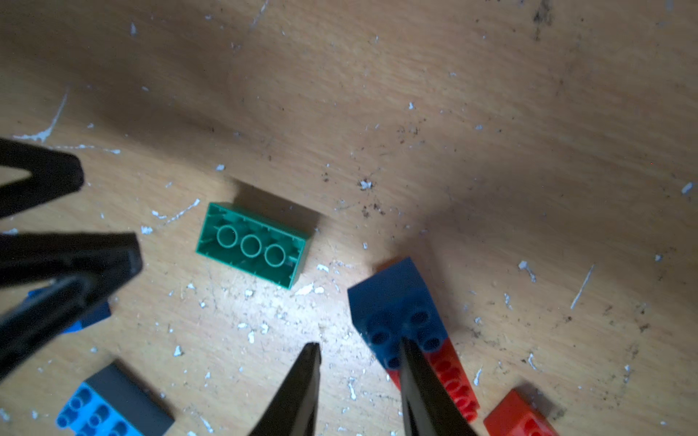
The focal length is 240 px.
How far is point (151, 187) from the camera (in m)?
0.17
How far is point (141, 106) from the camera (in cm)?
17.1
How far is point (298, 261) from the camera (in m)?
0.15
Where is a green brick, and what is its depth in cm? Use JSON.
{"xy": [243, 239], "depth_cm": 15.1}
